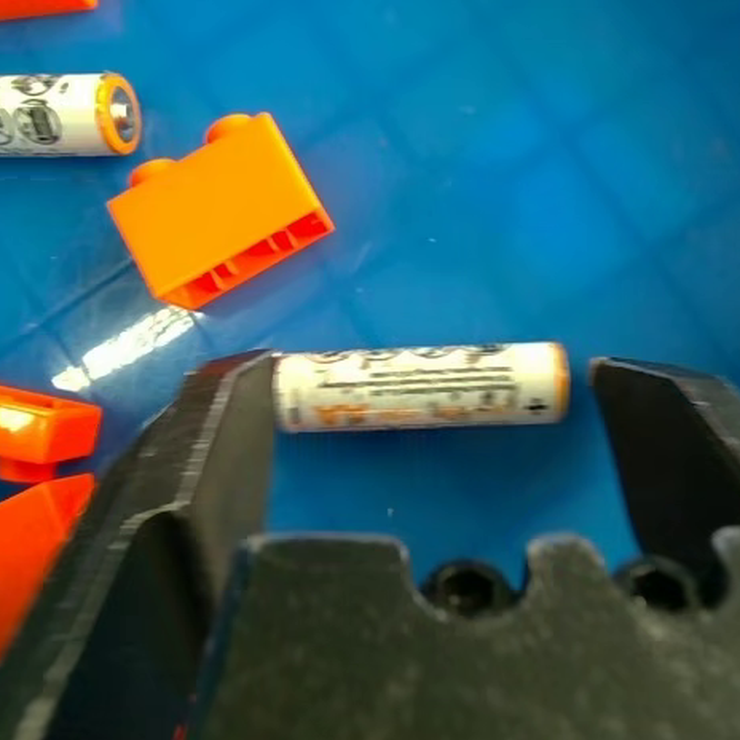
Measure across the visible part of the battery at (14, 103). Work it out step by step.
Real size ~ 1.3 cm
Edges: (14, 75), (16, 155)
Size in the image = sqrt((16 - 14)**2 + (155 - 75)**2) = 80 px
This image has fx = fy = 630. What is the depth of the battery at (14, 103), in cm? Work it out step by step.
Distance = focal length * real size / size in the image = 630 * 1.3 / 80 = 10.2 cm
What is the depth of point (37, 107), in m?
0.104
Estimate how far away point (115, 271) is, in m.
0.115
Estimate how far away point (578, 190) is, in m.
0.111
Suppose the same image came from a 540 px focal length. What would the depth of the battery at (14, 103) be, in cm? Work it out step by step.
Distance = focal length * real size / size in the image = 540 * 1.3 / 80 = 8.8 cm
